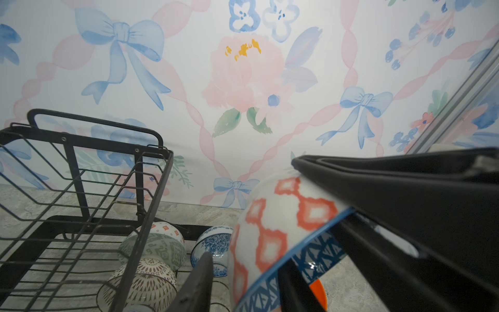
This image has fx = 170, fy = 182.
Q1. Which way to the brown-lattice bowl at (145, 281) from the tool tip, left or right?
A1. left

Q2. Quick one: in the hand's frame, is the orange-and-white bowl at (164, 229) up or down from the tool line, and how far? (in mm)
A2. down by 158 mm

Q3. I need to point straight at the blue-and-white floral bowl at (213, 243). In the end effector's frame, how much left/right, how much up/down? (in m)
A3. left by 0.070 m; down by 0.251 m

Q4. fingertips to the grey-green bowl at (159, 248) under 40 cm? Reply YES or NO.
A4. YES

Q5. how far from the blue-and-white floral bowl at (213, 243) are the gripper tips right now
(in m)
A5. 0.340 m

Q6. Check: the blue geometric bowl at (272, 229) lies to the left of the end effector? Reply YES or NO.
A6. NO

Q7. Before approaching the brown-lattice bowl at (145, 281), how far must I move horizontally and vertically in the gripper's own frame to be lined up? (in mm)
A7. left by 142 mm; down by 170 mm

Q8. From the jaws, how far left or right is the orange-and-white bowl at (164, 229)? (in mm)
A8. left by 144 mm

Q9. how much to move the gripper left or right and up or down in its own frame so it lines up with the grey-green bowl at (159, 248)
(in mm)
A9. left by 147 mm; down by 176 mm

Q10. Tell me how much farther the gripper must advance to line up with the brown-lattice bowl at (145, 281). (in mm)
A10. 93 mm

